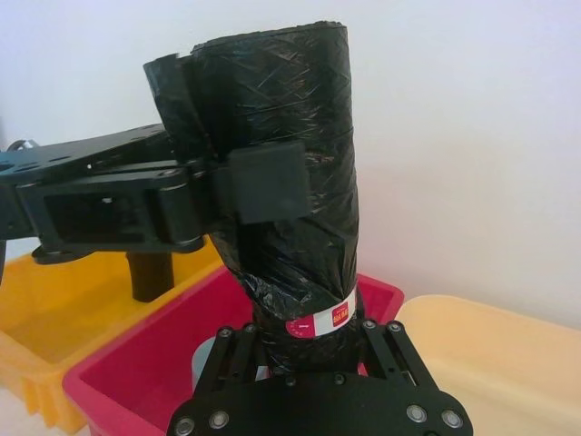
which is nearer, the surface at <380, 66> or the surface at <139, 340> Answer: surface at <139, 340>
Compute the depth of the surface at <68, 263> in camera coordinates. (Unit: inches) No need to be exact. Leave out the unit. Answer: 16
Determine the distance from the surface at <511, 54> to the surface at <268, 23>. (Unit: inches) No need to be exact. Leave out the unit. Answer: 10
Now determine: the surface at <268, 23> or the surface at <251, 412>, which is farther from the camera? Answer: surface at <268, 23>
Depth to the surface at <511, 54>, please. (Unit: inches) No need to be exact. Leave out the unit. Answer: 12
the camera and the surface at <46, 340> less than 30 inches apart? Yes or no? Answer: Yes.
Please give distance of the surface at <251, 412> from the surface at <380, 66>. (Unit: inches) No need to be exact. Leave out the unit. Answer: 14
